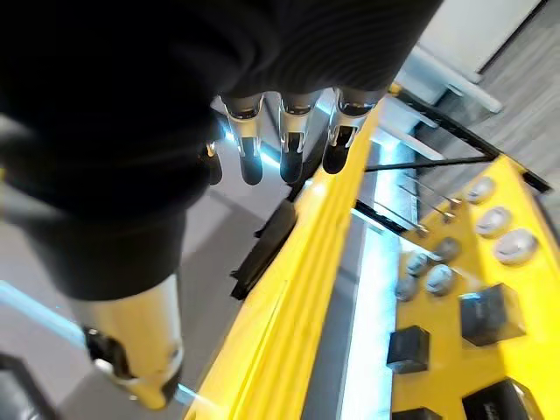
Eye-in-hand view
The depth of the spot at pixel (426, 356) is 25.5 in.
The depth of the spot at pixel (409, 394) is 25.2 in.
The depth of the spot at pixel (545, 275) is 19.8 in.
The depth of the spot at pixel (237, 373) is 10.9 in.
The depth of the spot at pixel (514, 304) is 20.2 in.
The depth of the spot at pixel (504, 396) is 16.6 in.
